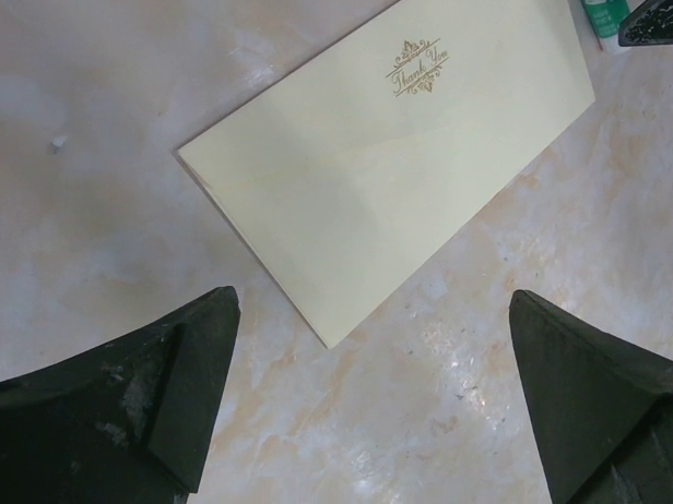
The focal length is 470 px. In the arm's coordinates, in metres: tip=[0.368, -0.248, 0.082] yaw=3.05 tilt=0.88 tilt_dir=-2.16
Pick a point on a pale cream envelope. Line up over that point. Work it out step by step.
Pale cream envelope: pixel (361, 159)
Going straight down, the gripper lands at: (296, 270)
Gap right in the picture ≈ 0.031 m
Gap up in the picture ≈ 0.048 m
Picture right, in the arm's axes = (cos(yaw), sin(yaw)) = (cos(3.05), sin(3.05)) = (-0.996, 0.091)
Picture up, in the arm's axes = (-sin(yaw), cos(yaw)) = (-0.091, -0.996)
Move = gap right × picture right + gap up × picture up = 0.031 × (-0.996, 0.091) + 0.048 × (-0.091, -0.996) = (-0.035, -0.045) m
New position = tip + move = (0.368, -0.248) + (-0.035, -0.045) = (0.333, -0.293) m
Length of the move = √((-0.035)² + (-0.045)²) = 0.057 m
Lined up to begin with (within 0.02 m)? 0.057 ≥ 0.02, so no
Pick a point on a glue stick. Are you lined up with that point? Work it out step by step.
Glue stick: pixel (612, 7)
Going straight down, the gripper lands at: (296, 270)
Gap right in the picture ≈ 0.181 m
Gap up in the picture ≈ 0.136 m
Picture right, in the arm's axes = (cos(yaw), sin(yaw)) = (cos(3.05), sin(3.05)) = (-0.996, 0.091)
Picture up, in the arm's axes = (-sin(yaw), cos(yaw)) = (-0.091, -0.996)
Move = gap right × picture right + gap up × picture up = 0.181 × (-0.996, 0.091) + 0.136 × (-0.091, -0.996) = (-0.193, -0.119) m
New position = tip + move = (0.368, -0.248) + (-0.193, -0.119) = (0.175, -0.367) m
Length of the move = √((-0.193)² + (-0.119)²) = 0.227 m
Lined up (within 0.02 m)? 0.227 ≥ 0.02, so no
